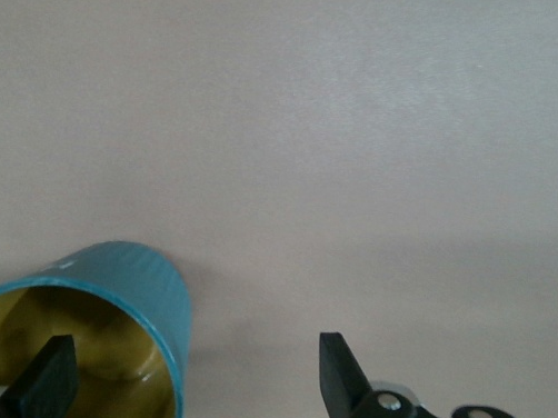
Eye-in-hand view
<question>Are the gripper fingertips closer than 0.084 metres to the cup at x=126, y=301? Return a boolean.</question>
<answer>True</answer>
